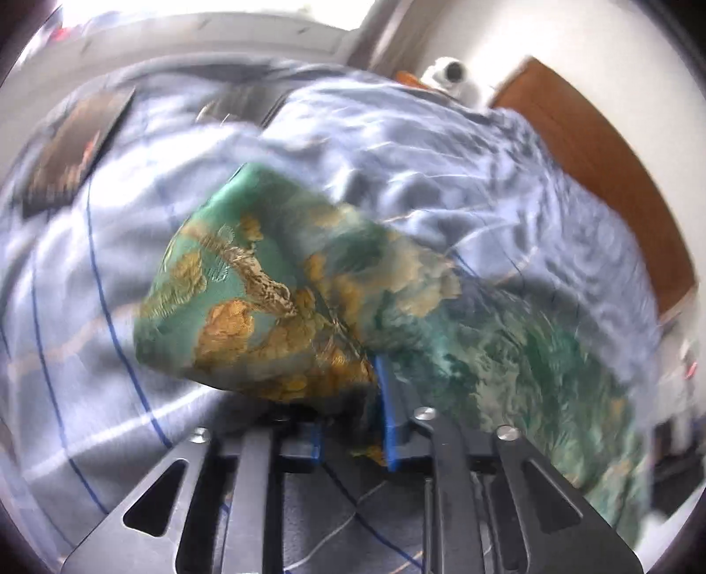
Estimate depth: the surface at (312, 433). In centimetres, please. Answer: 7.8 cm
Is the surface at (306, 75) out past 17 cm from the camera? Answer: yes
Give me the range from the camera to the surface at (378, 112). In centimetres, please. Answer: 34.7 cm
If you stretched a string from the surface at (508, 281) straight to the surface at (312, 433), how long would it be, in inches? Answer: 9.3 in
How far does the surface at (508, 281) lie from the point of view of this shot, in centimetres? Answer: 23.6 cm
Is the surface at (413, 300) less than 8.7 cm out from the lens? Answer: no
